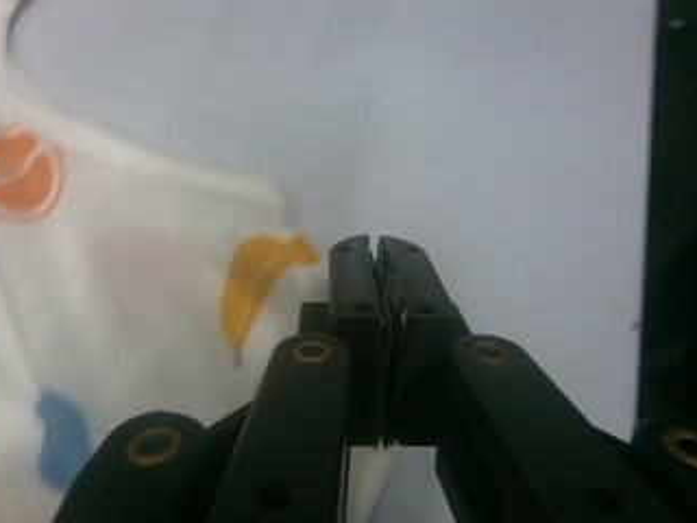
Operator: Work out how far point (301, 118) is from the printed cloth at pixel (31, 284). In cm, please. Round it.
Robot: 9cm
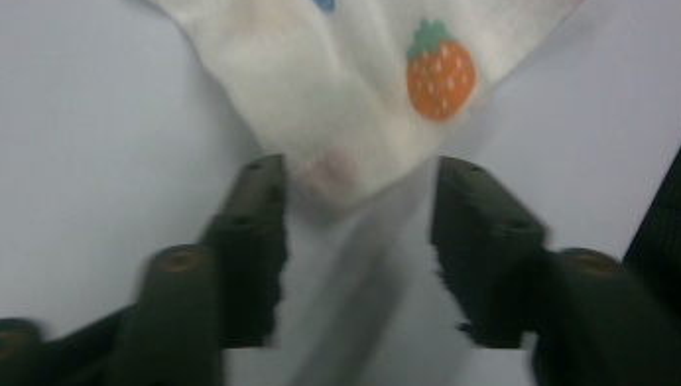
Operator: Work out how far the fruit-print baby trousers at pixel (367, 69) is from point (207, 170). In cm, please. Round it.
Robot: 6cm
